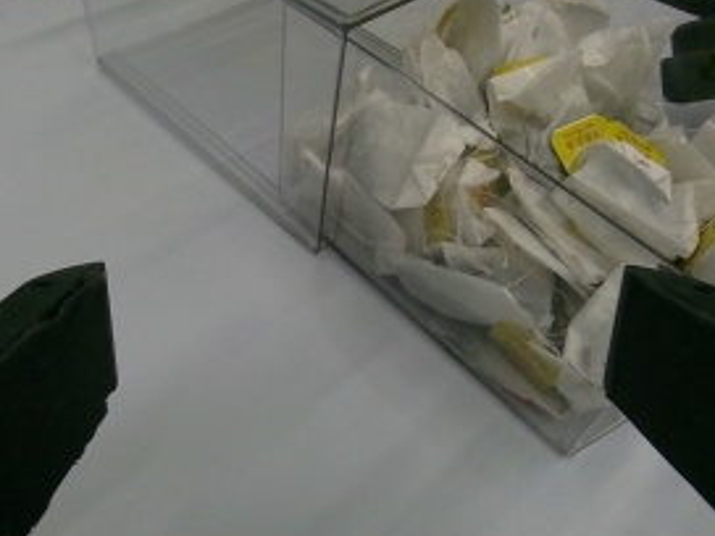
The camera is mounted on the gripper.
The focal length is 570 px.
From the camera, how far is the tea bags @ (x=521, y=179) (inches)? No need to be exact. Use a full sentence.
The distance from the camera to the tea bags @ (x=521, y=179) is 8 inches.

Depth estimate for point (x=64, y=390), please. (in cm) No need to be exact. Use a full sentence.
Looking through the camera, point (x=64, y=390) is about 8 centimetres away.

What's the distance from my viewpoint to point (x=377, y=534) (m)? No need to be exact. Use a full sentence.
The estimated depth of point (x=377, y=534) from the camera is 0.19 metres.

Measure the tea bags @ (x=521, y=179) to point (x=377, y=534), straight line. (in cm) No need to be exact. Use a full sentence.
In the real scene, the tea bags @ (x=521, y=179) and point (x=377, y=534) are separated by 13 centimetres, point to point.

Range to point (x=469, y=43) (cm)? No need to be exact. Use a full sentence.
Point (x=469, y=43) has a depth from the camera of 24 centimetres.

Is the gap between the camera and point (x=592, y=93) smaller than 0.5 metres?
Yes.

